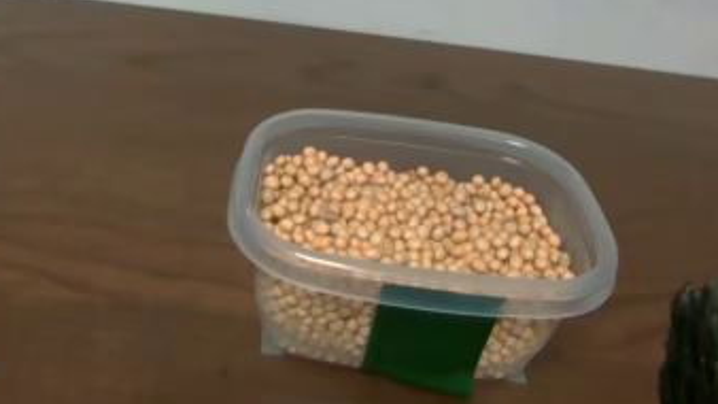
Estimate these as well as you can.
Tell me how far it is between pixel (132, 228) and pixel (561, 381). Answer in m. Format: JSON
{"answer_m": 0.222}
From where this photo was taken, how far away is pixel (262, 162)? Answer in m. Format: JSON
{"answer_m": 0.311}
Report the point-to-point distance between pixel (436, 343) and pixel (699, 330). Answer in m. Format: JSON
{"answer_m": 0.203}
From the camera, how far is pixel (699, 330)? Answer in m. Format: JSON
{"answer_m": 0.090}
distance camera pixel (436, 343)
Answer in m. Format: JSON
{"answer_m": 0.289}
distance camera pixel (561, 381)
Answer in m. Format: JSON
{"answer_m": 0.328}
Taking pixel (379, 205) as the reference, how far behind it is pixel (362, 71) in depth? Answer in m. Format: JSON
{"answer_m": 0.226}
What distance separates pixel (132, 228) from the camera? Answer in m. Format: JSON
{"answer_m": 0.359}
